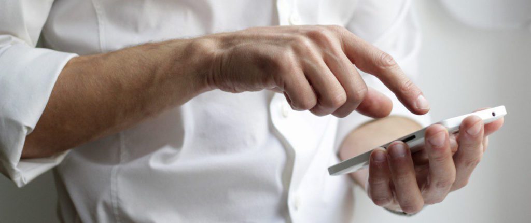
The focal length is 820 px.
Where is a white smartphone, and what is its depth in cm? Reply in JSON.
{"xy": [416, 139], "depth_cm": 58.7}
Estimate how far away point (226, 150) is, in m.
0.70
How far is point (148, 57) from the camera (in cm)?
61.9
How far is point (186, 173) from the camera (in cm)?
68.4
